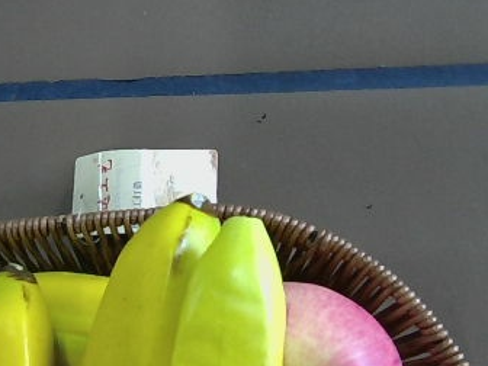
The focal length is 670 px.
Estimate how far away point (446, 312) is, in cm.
29.5
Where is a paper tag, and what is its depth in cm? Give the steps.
Position in the image: (114, 180)
Endpoints: (74, 183), (217, 173)
Size in pixels = sqrt((217 - 74)^2 + (183 - 173)^2) = 143 px
Real size ≈ 7.2 cm
Depth = focal length * real size / size in pixels = 670 * 7.2 / 143 = 33.7 cm
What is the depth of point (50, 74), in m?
0.34
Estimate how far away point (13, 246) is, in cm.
29.5
